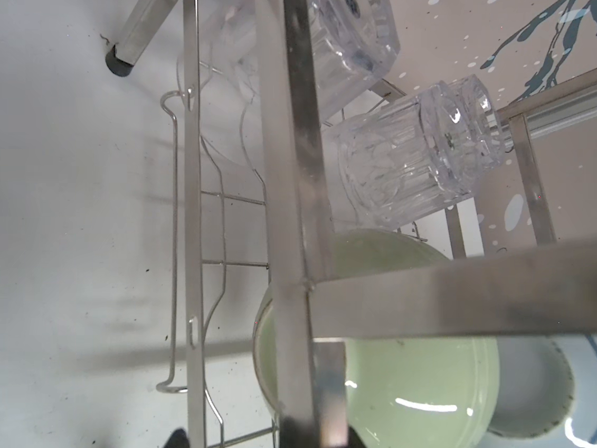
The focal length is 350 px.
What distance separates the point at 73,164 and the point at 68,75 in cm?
5.1

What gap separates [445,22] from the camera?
493 millimetres

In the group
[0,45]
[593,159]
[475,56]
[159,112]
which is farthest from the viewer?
[593,159]

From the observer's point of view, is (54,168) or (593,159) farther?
(593,159)

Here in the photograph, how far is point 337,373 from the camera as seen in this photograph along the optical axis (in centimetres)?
8.2

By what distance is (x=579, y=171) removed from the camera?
675 millimetres

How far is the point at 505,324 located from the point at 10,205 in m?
0.204

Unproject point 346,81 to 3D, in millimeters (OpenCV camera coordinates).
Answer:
(21, -61, 171)

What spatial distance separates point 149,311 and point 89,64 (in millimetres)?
145

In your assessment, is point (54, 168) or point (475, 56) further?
point (475, 56)

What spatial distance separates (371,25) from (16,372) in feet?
0.730

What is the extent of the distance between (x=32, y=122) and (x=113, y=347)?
121 mm

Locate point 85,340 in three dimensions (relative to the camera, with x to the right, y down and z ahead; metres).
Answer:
(-0.112, 0.057, 0.173)

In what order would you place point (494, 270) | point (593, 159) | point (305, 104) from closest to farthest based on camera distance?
point (494, 270) < point (305, 104) < point (593, 159)

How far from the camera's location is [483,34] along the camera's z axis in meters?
0.523

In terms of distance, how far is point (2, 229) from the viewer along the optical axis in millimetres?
157

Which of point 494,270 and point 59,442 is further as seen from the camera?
point 59,442

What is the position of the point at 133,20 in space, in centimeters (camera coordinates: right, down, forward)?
(-9.4, -10.7, 19.6)

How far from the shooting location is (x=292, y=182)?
9.0cm

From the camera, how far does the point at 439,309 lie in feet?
0.207

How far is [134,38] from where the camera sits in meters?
0.201

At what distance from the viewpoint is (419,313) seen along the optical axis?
0.213 ft
